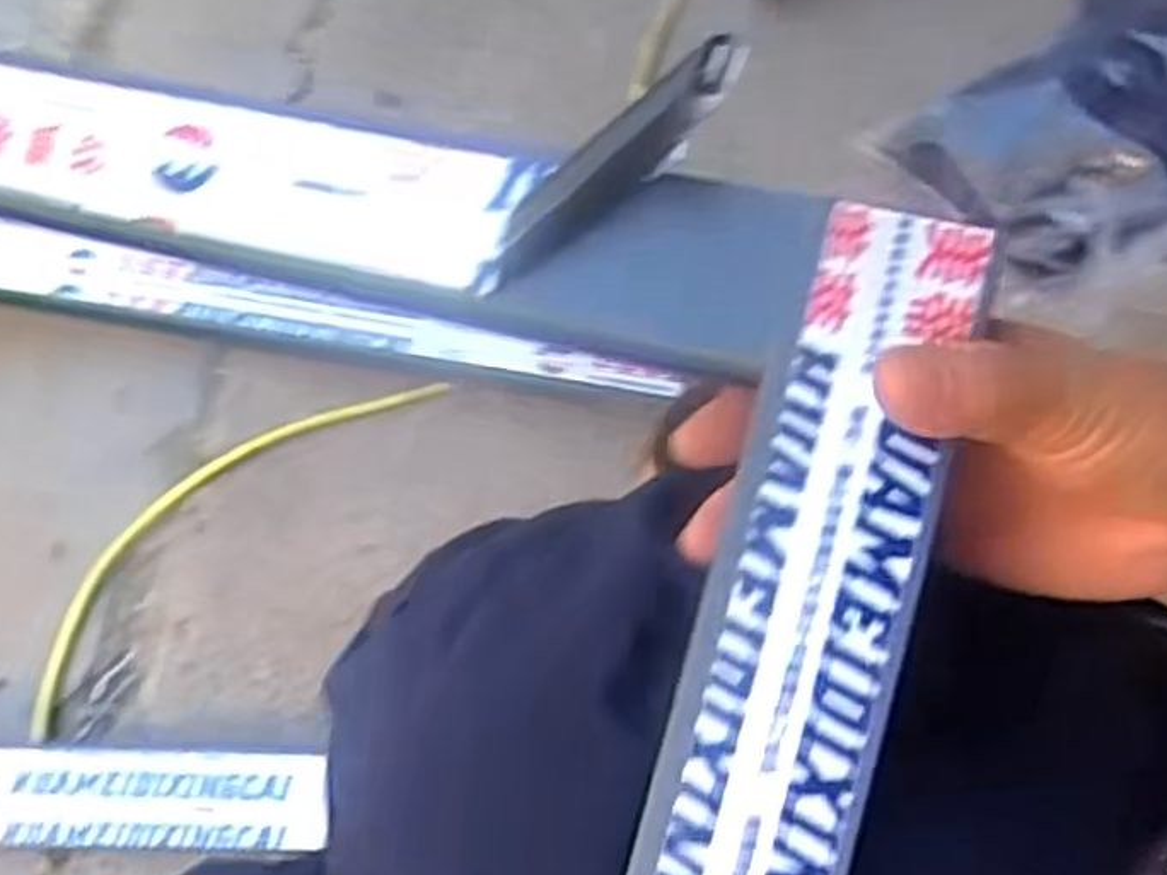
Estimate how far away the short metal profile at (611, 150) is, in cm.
30.5
